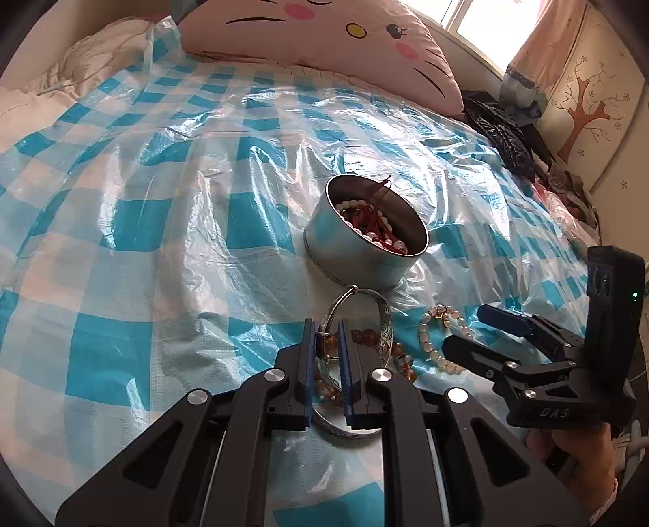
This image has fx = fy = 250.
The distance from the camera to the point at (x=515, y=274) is 27.3 cm.
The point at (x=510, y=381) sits 9.6 cm from the camera.
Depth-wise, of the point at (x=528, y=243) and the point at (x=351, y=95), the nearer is the point at (x=528, y=243).
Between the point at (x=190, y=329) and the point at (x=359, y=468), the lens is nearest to the point at (x=359, y=468).
